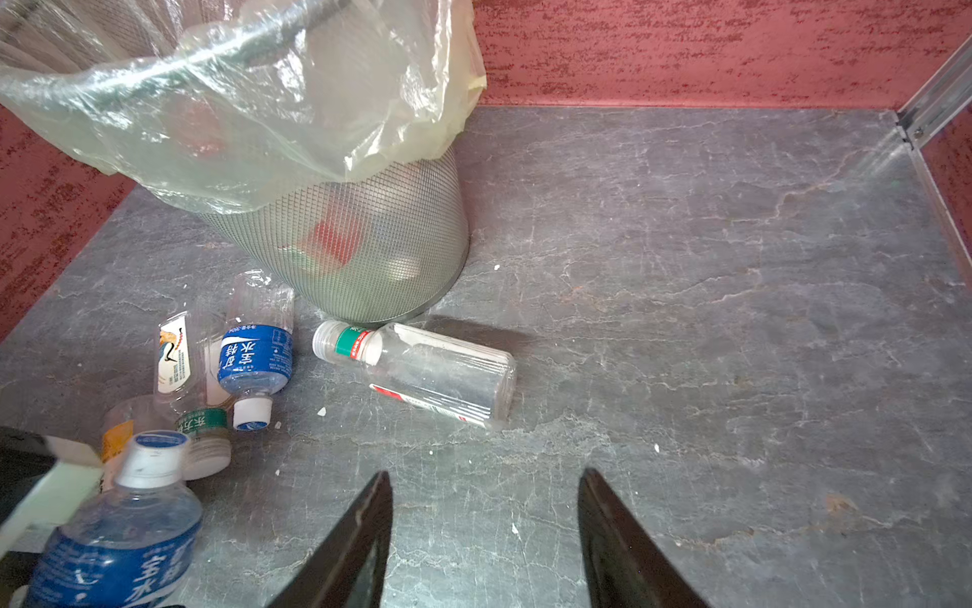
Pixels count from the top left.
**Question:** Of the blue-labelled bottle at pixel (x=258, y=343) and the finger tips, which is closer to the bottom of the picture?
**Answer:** The finger tips are closer to the bottom edge than the blue-labelled bottle at pixel (x=258, y=343).

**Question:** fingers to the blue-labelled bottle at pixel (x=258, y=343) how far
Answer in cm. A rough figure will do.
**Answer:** About 33 cm from the blue-labelled bottle at pixel (x=258, y=343).

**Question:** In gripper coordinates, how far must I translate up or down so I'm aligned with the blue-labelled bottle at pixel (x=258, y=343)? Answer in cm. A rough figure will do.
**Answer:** For the arm to point straight at the blue-labelled bottle at pixel (x=258, y=343), its up/down shift in gripper coordinates is 11 cm down.

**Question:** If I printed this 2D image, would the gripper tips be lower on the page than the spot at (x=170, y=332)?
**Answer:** Yes.

